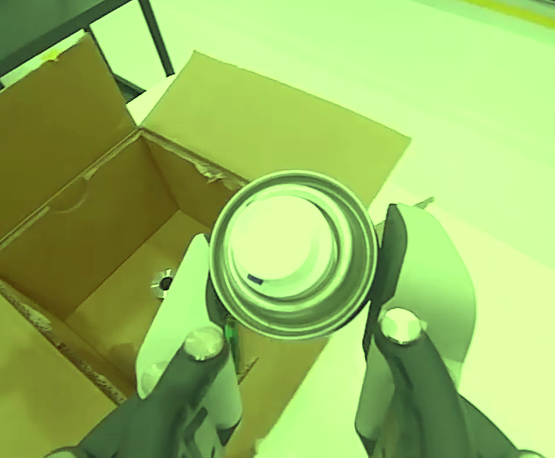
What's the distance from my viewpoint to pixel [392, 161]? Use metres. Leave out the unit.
0.393
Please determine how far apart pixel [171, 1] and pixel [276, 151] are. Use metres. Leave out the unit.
2.128
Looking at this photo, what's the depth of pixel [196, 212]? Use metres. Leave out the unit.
0.588
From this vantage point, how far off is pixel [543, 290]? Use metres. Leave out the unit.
0.487
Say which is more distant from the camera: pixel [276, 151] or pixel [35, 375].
pixel [276, 151]
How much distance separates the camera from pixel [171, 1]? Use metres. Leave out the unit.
2.178
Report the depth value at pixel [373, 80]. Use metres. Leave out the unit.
1.654
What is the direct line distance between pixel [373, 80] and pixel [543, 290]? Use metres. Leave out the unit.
1.348
